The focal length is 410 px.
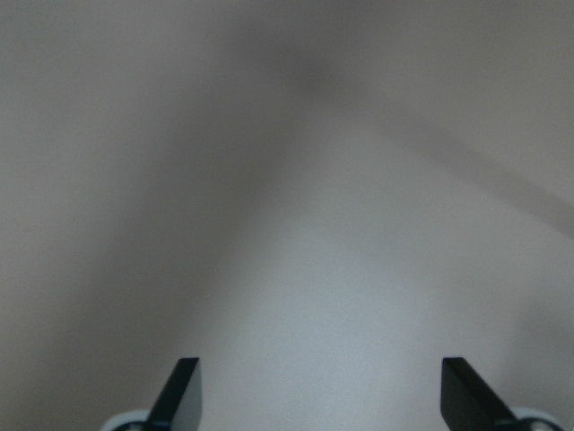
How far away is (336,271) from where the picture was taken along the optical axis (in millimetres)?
436

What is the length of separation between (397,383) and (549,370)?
185mm

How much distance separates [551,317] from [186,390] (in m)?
0.495

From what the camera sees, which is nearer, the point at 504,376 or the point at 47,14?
the point at 47,14

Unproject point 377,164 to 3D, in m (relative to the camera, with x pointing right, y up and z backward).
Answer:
(0.094, 0.052, -0.440)

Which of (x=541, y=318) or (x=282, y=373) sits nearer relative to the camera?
(x=282, y=373)

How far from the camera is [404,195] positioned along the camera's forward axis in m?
0.446

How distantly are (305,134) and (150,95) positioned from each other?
0.155 meters

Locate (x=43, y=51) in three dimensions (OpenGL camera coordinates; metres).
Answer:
(-0.228, 0.151, -0.385)

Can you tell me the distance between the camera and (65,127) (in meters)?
0.387

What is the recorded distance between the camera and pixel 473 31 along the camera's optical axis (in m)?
0.464

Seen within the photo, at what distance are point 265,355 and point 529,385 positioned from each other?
0.304m

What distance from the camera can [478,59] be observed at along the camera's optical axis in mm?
463

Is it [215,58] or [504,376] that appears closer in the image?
[215,58]

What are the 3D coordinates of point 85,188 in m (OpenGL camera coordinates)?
(-0.191, 0.024, -0.391)

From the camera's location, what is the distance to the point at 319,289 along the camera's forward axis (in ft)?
1.419

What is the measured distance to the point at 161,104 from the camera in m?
0.399

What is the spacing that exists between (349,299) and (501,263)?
18.3 centimetres

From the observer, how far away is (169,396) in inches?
4.52

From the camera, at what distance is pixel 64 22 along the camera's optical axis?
0.390 meters

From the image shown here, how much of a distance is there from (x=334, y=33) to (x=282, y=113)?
100 mm
